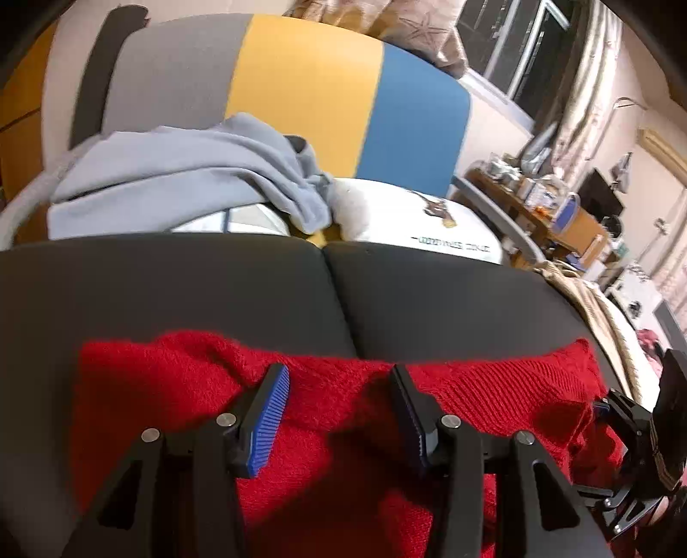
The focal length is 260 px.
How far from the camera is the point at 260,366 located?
0.11m

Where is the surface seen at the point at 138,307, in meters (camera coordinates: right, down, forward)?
(-0.130, 0.006, 0.137)

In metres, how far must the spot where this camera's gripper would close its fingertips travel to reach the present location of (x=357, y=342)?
0.04

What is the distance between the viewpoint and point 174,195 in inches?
13.19

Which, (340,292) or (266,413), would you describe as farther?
(340,292)

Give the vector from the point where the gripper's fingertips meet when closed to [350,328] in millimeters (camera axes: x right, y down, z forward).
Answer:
(9, -14, 51)

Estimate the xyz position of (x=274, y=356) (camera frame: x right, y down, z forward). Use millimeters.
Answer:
(-30, 27, 119)

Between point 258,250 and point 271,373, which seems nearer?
point 271,373

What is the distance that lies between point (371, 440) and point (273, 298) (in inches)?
4.49

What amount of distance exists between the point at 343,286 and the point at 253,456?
156 mm

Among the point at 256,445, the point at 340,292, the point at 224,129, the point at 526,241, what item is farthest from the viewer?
the point at 526,241

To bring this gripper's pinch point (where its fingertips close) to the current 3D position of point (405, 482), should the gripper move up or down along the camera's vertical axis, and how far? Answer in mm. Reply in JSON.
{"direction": "down", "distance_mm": 44}

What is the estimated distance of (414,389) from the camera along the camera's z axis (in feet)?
0.31

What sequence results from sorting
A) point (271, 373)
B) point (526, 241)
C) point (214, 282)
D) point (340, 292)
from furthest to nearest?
point (526, 241)
point (340, 292)
point (214, 282)
point (271, 373)

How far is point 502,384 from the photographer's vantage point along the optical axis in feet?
0.42

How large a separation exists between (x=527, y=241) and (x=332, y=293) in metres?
0.67

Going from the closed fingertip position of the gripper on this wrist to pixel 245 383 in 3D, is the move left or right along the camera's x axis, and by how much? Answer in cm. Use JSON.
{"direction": "left", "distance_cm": 3.8}

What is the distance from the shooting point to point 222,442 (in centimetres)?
6.3

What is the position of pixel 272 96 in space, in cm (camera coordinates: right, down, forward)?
(-15.8, -49.6, 49.3)

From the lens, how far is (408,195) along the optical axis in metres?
0.59

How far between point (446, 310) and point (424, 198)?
0.49m

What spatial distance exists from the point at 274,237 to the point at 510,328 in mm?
258

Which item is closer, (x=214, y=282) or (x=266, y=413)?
(x=266, y=413)

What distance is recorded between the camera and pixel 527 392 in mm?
125

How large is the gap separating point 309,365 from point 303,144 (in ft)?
1.79

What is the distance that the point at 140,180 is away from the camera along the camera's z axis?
0.32 metres

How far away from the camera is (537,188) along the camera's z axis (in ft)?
2.90
